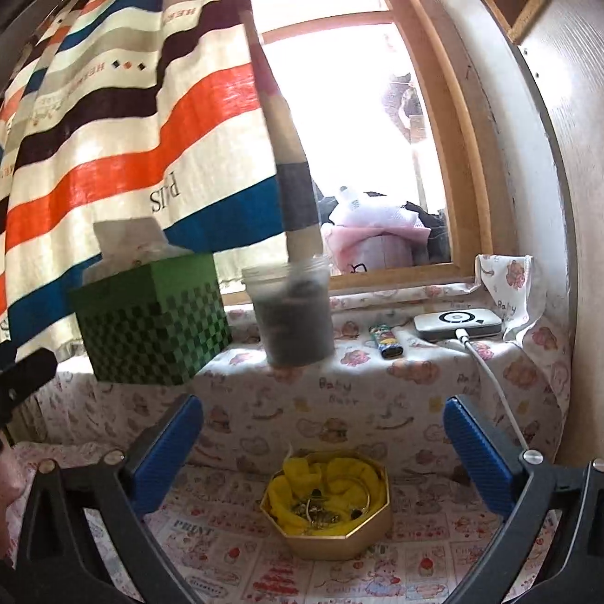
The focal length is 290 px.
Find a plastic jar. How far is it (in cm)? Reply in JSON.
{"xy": [288, 294], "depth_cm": 26.6}
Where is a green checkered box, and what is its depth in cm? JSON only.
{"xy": [152, 324], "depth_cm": 25.1}
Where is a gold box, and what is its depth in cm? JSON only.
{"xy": [306, 546], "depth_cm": 17.5}
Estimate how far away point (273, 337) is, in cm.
28.3
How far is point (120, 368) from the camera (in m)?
0.277
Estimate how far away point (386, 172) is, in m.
0.413
